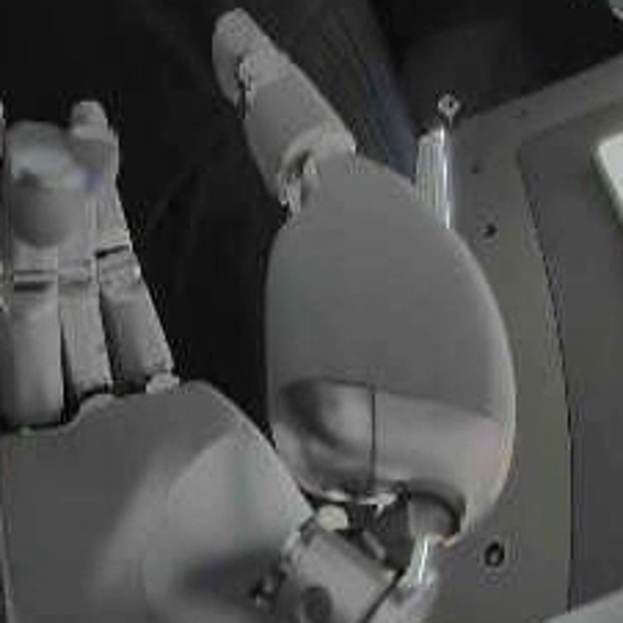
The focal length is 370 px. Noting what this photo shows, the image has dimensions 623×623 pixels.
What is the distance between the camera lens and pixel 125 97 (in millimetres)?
638

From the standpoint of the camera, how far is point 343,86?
175.7 centimetres

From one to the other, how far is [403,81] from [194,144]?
2.886 meters

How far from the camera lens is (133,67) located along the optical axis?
65.5cm

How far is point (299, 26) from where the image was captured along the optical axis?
139.5 cm

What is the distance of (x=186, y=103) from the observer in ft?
2.630

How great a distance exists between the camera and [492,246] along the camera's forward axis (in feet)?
7.417

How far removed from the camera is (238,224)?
973 millimetres

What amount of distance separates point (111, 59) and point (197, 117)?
0.271 meters

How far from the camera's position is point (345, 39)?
1.888 metres

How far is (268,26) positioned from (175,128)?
0.660 meters

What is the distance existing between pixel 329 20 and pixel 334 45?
0.117m

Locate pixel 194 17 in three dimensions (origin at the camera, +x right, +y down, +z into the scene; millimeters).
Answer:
(-291, -637, 826)

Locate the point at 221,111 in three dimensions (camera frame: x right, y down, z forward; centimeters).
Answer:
(-23.1, -43.3, 91.8)

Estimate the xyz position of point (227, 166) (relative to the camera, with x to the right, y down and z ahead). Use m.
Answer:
(-0.219, -0.308, 0.937)

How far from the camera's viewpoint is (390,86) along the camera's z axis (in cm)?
265.3
